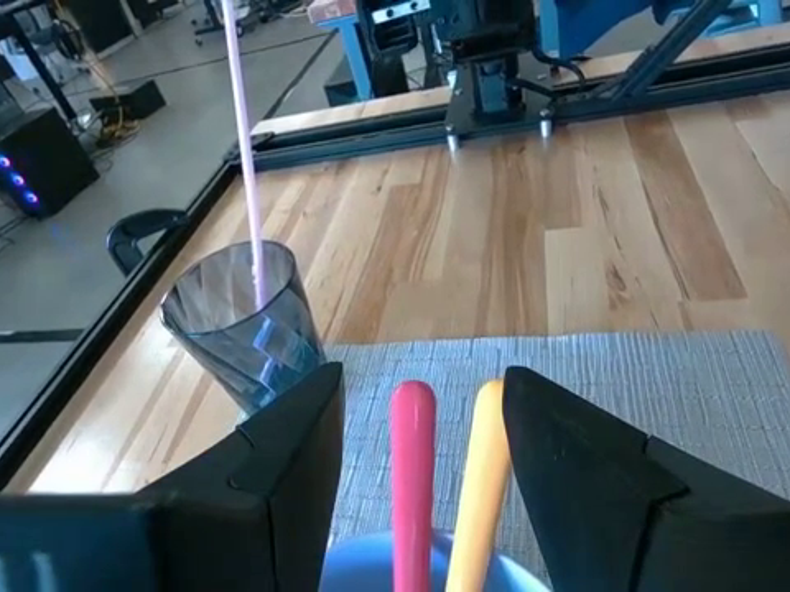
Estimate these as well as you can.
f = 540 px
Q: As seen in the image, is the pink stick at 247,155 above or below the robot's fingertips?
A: In the image, the pink stick at 247,155 is above the robot's fingertips.
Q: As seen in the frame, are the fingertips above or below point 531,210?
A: In the frame, the fingertips are below point 531,210.
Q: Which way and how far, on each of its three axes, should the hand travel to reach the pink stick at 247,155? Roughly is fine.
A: 105 millimeters left, 25 millimeters up and 278 millimeters forward in the hand's frame.
